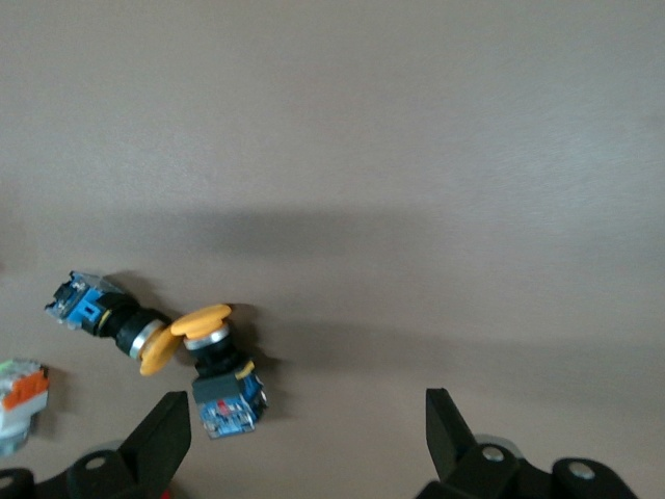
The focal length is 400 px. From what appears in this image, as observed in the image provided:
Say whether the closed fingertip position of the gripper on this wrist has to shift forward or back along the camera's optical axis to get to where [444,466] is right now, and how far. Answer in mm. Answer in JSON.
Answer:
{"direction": "back", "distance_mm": 41}

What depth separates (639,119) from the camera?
216 millimetres

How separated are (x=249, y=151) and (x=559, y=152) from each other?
0.185 m

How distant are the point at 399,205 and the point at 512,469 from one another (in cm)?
16.8

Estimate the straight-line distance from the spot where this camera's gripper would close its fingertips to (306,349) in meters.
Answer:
0.105

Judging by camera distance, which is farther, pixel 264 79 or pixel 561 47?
pixel 264 79

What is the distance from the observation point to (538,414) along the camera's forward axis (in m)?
0.245

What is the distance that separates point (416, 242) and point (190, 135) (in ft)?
0.532

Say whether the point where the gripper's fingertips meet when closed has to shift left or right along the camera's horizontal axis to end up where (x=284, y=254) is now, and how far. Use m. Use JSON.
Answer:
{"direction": "left", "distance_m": 0.022}

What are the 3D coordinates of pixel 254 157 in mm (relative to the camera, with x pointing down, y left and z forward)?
(-60, 52, 258)

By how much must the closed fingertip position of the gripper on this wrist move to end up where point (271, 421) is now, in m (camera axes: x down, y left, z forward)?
(0.059, 0.033, 0.115)

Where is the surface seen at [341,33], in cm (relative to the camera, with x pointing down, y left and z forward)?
(-13.0, -0.4, 23.9)

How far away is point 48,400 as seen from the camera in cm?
31.3

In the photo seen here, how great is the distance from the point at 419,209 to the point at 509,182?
5.4 cm

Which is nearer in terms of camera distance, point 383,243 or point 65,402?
point 383,243

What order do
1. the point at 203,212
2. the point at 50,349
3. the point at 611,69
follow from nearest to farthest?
the point at 611,69 → the point at 203,212 → the point at 50,349

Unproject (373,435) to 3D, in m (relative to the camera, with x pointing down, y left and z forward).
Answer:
(0.122, -0.026, 0.266)

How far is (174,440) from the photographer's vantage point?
5.27 inches

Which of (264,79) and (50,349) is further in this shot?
(50,349)

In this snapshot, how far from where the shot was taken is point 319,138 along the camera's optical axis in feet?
0.817

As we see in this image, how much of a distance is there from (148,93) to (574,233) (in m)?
0.281

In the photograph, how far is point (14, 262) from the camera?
302 millimetres

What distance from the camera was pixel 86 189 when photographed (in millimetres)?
283

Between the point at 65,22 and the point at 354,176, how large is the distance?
0.735 ft

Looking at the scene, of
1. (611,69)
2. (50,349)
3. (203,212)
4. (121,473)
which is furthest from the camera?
(50,349)

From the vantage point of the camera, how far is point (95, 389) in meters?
0.303

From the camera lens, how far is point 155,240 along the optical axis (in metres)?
0.278
